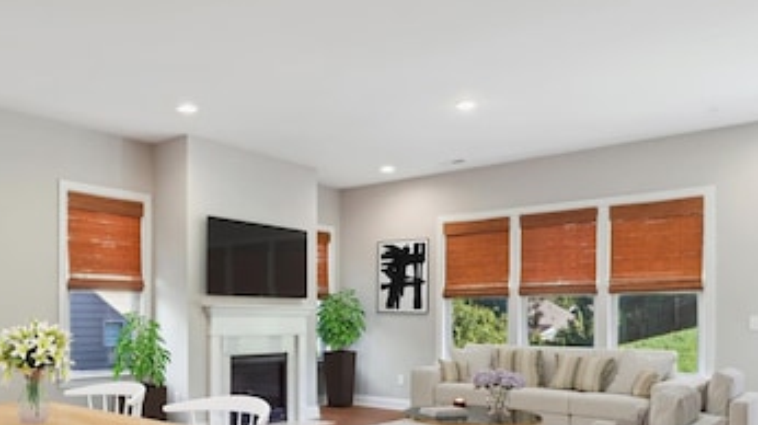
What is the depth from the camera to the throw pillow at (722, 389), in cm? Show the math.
Edges: (726, 367), (726, 416)
True size across the view ~ 30.2 cm
Apparent size = 416 - 367 = 49 px
Focal length ~ 660 px
Distance from the camera = focal length * true size / apparent size = 660 * 30.2 / 49 = 406.8 cm
